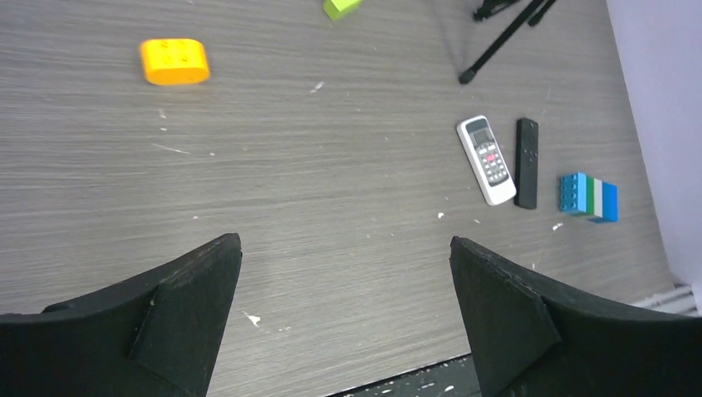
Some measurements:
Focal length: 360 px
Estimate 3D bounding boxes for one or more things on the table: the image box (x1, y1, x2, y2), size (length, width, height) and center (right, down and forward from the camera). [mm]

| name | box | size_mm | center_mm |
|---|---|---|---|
| yellow block | [140, 38, 210, 85] | [62, 38, 39] | [-189, -143, 383] |
| white remote control | [457, 116, 516, 206] | [134, 54, 17] | [202, -55, 540] |

